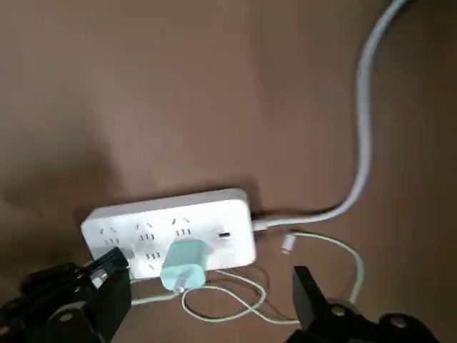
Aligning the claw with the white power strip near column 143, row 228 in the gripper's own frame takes 84 mm to the left and 22 mm down.
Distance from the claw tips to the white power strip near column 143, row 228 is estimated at 166 mm.
